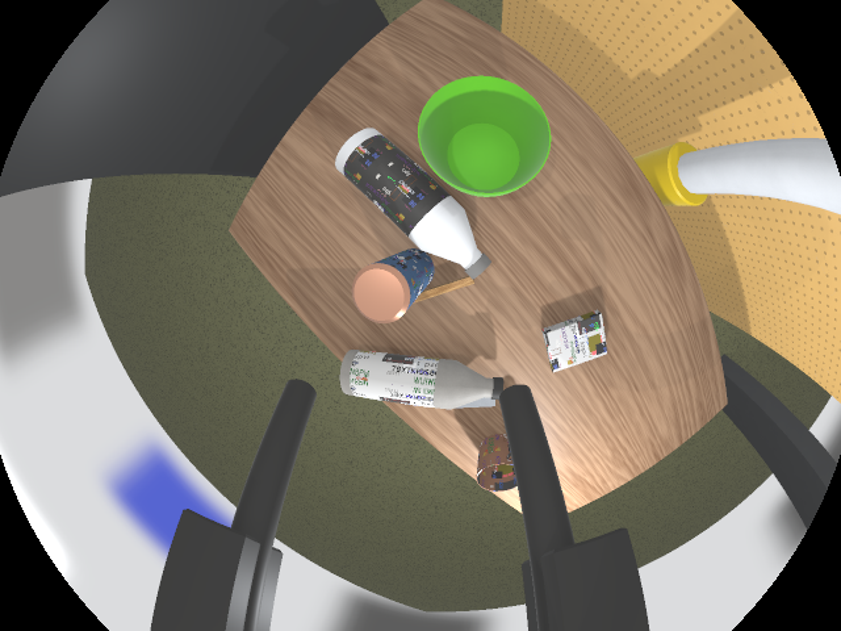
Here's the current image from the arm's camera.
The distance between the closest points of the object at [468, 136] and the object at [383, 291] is 8 cm.
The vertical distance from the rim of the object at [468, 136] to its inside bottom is 10 cm.
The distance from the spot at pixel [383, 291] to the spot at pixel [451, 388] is 16 cm.
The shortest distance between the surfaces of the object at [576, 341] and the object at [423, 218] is 12 cm.
